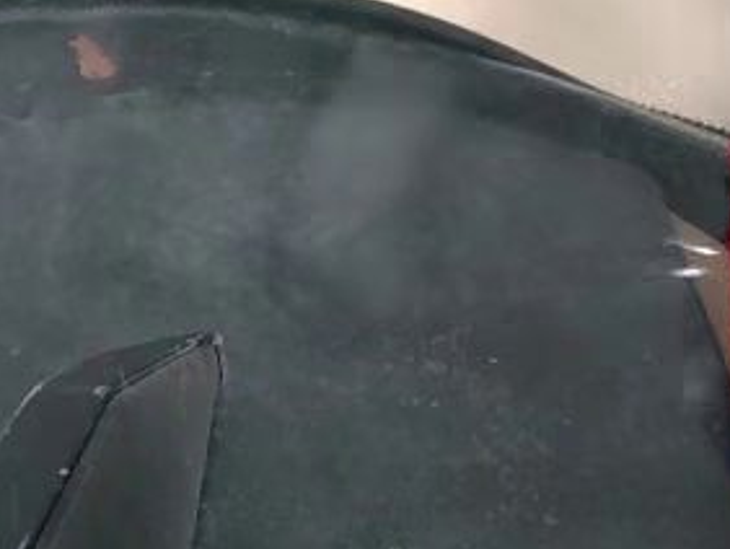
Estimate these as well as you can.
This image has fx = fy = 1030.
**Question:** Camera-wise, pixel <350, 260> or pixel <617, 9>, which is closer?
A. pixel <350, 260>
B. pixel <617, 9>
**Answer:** A

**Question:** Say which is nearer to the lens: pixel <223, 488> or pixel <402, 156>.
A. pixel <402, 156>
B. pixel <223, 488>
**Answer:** B

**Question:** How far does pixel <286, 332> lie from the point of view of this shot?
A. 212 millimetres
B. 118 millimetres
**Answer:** B

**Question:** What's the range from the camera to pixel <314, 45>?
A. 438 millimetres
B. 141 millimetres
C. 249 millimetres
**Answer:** B

